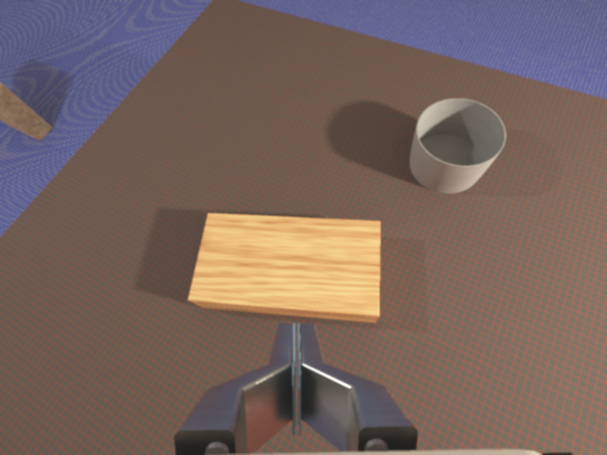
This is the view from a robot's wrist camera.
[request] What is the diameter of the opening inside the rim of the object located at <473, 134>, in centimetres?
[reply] 10.5 centimeters.
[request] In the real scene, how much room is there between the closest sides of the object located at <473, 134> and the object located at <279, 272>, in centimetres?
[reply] 10.1 centimeters.
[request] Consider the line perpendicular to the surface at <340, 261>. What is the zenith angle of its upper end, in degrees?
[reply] 0°.
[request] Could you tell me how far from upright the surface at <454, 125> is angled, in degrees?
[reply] 4°.
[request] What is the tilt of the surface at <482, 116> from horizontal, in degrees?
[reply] 89°.
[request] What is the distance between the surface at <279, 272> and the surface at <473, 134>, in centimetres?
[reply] 34.1 centimeters.
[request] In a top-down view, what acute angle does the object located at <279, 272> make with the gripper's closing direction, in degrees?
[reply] 7°.
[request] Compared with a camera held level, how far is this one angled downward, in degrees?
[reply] 66°.
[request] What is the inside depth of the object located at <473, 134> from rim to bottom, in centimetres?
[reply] 6.9 centimeters.
